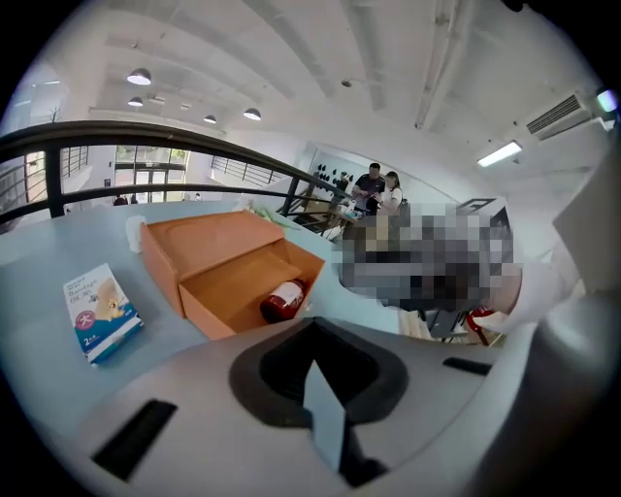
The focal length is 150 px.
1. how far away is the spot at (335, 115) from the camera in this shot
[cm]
313 centimetres
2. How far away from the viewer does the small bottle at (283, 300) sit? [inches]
8 inches
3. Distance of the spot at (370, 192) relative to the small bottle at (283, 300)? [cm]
254 centimetres
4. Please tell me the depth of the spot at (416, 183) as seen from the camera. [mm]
3010 millimetres
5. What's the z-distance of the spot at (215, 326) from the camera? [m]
0.13 metres
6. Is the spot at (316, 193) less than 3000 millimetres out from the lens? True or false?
false
